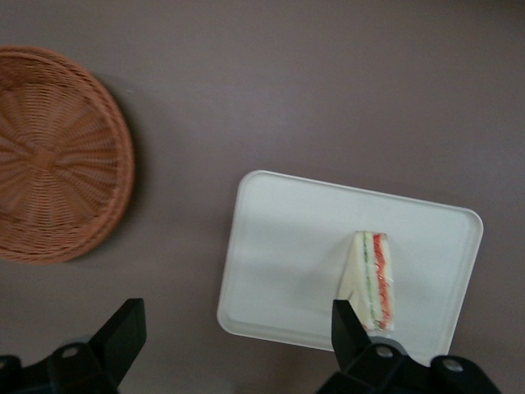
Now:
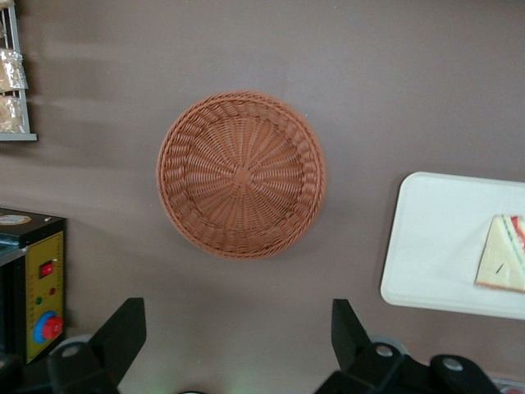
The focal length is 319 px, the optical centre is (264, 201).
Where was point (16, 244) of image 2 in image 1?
out of view
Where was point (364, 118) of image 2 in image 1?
[199, 100]
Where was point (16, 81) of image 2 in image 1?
out of view
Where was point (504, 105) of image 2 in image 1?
[363, 98]
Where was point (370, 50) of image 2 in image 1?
[205, 18]
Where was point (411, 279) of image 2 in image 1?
[256, 304]
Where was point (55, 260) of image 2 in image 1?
out of view
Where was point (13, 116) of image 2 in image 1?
out of view
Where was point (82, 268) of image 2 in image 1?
out of view
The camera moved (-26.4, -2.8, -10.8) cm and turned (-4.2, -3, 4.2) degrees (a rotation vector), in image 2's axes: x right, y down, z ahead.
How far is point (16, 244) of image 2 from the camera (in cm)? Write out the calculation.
Same point in image 1: out of view, so can't triangulate
Depth ~ 52.0 cm
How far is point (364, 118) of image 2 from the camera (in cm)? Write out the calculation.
Same point in image 1: (199, 100)
Lens distortion: small
With the camera's turn undone = (199, 100) rotated by (4.2, 3, -4.2) degrees = (207, 79)
Shift in x = 207 - 364 = -157 px
Pixels from centre = 207 - 264 = -57 px
Depth = (focal length * move right - pixels from centre * move ahead) / shift = (319 * (-26.4) - (-57) * (-10.8)) / (-157) = (-8421.6 - 615.6) / (-157) = -9037.2 / (-157) = 57.6 cm
